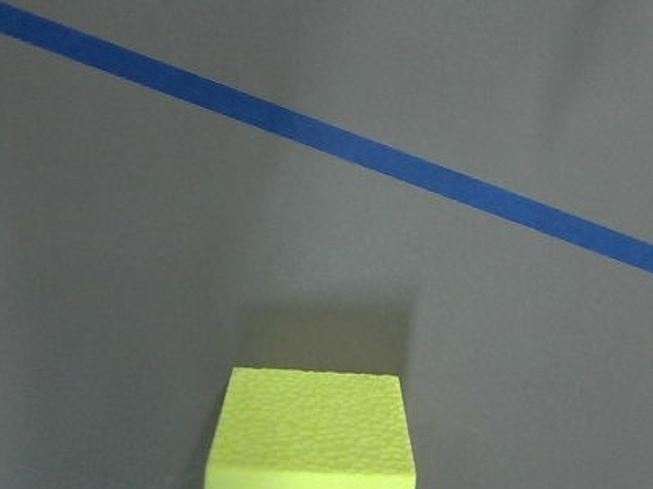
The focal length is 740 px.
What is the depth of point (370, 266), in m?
0.267
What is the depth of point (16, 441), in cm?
27.0
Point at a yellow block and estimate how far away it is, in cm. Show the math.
Location: (311, 445)
Endpoints: (213, 445), (408, 445)
Size in the image = 408 - 213 = 195 px
True size ≈ 6.0 cm
Distance = focal length * true size / size in the image = 740 * 6.0 / 195 = 22.8 cm
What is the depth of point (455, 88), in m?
0.257
